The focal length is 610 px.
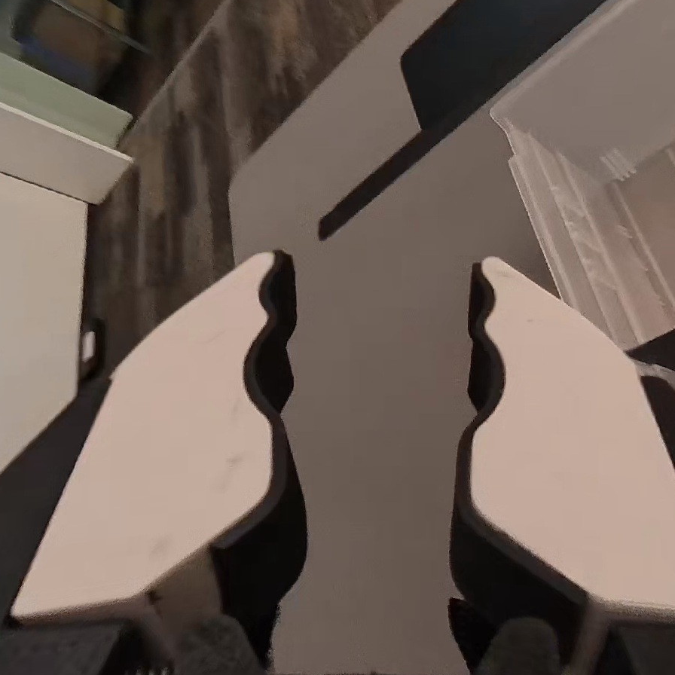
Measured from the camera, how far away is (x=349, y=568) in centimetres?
45.5

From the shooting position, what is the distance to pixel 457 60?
48.0cm

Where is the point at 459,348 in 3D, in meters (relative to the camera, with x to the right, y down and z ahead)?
(0.088, 0.006, 0.418)

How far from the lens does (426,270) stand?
458 mm

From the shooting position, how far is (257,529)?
7.2 cm

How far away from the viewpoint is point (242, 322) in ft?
0.349

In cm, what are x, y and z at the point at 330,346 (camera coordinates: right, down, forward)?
(-0.3, 0.6, 52.6)

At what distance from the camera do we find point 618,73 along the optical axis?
0.950ft

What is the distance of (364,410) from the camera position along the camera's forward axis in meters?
0.477

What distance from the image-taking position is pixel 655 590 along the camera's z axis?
0.206 ft

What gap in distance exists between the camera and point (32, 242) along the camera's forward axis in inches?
123.15
